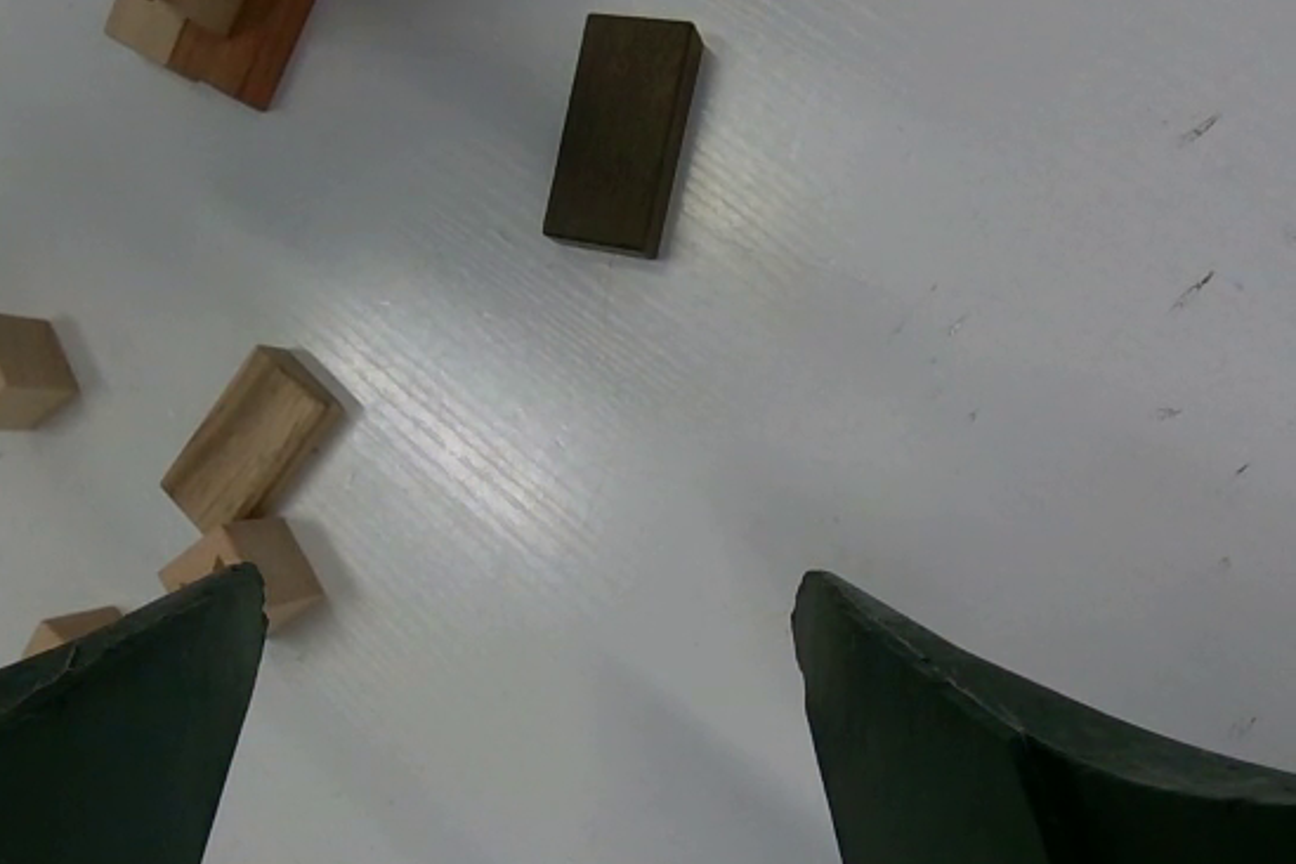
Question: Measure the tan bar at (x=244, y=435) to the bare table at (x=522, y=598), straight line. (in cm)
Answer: 10.0

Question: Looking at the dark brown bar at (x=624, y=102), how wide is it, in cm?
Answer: 3.2

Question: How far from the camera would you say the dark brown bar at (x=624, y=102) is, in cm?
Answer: 24.2

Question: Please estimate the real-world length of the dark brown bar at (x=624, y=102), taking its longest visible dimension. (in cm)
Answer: 6.0

